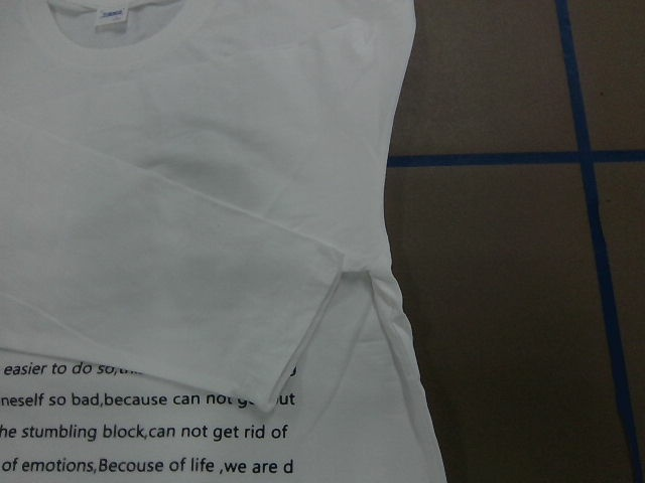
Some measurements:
How far does the spot at pixel [524, 228] lie from the point of view of this shot? Tell me briefly. About 35.7 cm from the camera.
What's the depth of the spot at pixel [73, 232] in this frame? Tell me briefly. Approximately 37.3 cm.
checking depth order, the spot at pixel [219, 428] or the spot at pixel [295, 28] nearer the camera? Answer in a sentence. The spot at pixel [219, 428] is in front.
Work out how far the spot at pixel [223, 435] is from the camera's viewpoint. Tell me briefly. 32.7 cm from the camera.
Tell me the distance from the viewpoint to the spot at pixel [540, 338]. Answer in a sentence. The camera is 33.5 cm from the spot at pixel [540, 338].
depth of the spot at pixel [465, 148]
Tell me briefly. Roughly 37.9 cm from the viewpoint.
From the spot at pixel [219, 428], how far is the spot at pixel [524, 228]? Tell me briefly. Roughly 27.0 cm.
What is the distance between the spot at pixel [295, 28] and the spot at pixel [540, 338], measured point to point? Tell me briefly. Straight line: 32.8 cm.
